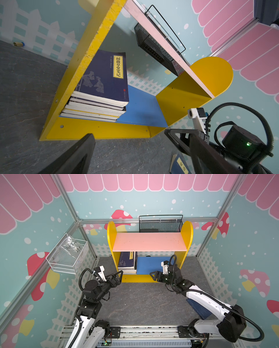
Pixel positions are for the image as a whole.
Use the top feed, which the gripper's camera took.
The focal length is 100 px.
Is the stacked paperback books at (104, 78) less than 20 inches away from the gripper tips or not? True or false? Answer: true
